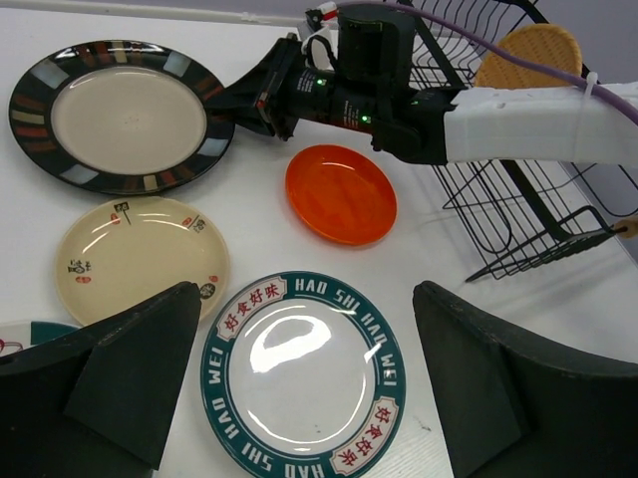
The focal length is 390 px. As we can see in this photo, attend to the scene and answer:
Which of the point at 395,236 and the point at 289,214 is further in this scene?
the point at 395,236

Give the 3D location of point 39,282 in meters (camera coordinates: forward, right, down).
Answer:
(0.336, -0.247, 0.033)

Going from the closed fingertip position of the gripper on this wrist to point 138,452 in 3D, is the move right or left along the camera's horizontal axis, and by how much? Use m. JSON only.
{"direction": "left", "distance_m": 0.042}

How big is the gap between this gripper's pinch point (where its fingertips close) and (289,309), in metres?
0.258

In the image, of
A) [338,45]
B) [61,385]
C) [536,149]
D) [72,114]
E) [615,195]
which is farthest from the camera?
[615,195]

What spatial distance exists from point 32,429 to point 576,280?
679 millimetres

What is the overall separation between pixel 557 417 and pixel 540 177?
2.390 ft

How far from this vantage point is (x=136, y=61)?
467 millimetres

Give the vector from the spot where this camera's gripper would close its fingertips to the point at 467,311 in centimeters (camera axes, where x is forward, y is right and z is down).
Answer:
(-4.2, 4.6, 0.2)

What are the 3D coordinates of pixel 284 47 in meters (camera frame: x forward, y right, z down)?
(0.430, -0.042, -0.219)

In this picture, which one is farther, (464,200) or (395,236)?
(464,200)

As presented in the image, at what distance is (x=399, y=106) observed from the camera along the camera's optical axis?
0.389 meters

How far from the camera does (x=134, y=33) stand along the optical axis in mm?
517

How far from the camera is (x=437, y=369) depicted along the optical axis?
4.86 inches

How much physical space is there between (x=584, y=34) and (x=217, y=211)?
0.752 metres

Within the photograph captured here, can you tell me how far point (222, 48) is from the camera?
56.2 cm

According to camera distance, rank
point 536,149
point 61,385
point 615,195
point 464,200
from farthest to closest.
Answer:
point 615,195, point 464,200, point 536,149, point 61,385

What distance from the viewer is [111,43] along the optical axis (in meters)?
0.459

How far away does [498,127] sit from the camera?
34.7cm

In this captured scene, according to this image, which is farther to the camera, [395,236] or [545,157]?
[395,236]

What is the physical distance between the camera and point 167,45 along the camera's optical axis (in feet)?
1.729

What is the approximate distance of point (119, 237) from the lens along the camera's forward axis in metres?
0.376

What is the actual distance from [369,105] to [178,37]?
0.323 m

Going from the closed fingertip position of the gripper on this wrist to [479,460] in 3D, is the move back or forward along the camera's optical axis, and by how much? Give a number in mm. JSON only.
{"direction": "back", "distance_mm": 58}

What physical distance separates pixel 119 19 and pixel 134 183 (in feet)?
0.938

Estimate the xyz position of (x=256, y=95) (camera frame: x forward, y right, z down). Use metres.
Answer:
(0.428, -0.072, -0.165)

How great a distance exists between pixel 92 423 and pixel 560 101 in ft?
1.217
